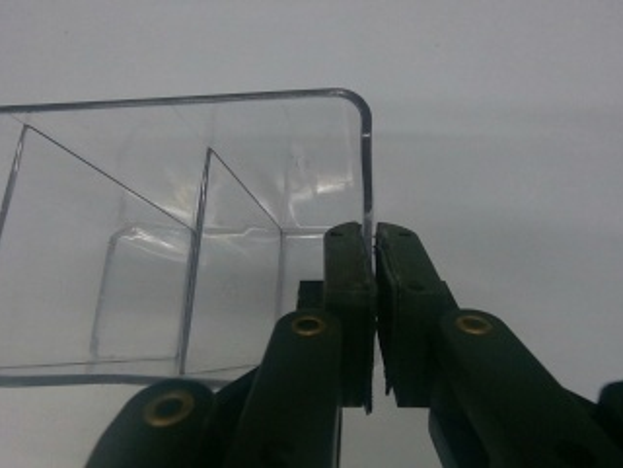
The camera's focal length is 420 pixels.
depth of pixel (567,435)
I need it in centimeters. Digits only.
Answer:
4.9
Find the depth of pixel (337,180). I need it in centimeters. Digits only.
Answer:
18.2
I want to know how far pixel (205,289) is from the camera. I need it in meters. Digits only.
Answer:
0.186
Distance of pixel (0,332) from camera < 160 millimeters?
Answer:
no
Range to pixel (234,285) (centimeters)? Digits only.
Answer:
18.3
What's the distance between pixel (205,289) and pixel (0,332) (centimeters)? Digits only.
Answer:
10.6
